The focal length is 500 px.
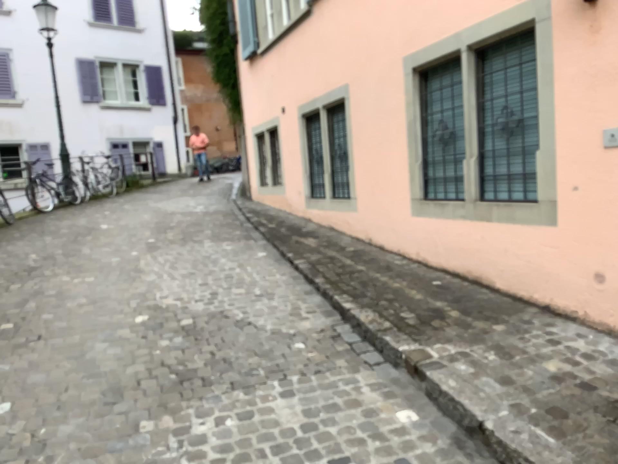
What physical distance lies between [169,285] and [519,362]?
2.93 m

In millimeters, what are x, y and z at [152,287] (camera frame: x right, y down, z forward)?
(-1312, 478, 4367)

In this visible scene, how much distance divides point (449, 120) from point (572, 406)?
2546mm

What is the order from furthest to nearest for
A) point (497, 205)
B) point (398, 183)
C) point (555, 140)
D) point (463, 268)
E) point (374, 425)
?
point (398, 183) → point (463, 268) → point (497, 205) → point (555, 140) → point (374, 425)

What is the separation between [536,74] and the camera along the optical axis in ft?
10.4

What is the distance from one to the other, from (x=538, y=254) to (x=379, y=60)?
99.3 inches

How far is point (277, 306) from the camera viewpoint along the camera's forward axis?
3.83 m

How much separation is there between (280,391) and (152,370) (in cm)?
79

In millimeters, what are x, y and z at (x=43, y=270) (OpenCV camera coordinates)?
(-2574, 380, 4992)

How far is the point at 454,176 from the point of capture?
13.4 feet

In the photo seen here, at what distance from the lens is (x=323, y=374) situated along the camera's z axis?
2791mm

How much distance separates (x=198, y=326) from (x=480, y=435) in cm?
201

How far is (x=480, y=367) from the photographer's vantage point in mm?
2570

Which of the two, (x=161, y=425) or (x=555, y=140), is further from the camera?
(x=555, y=140)

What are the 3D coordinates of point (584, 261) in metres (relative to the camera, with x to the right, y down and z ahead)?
(1.65, 0.17, 2.97)

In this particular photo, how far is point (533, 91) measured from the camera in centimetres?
321

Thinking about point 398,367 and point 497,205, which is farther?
point 497,205

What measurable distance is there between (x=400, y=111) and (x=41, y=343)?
11.2 ft

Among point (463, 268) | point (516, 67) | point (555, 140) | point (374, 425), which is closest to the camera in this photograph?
point (374, 425)

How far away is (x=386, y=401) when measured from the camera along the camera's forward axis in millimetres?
2508

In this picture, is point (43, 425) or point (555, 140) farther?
point (555, 140)

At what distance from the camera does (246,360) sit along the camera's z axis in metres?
2.99

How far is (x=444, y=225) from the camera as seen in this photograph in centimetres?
419
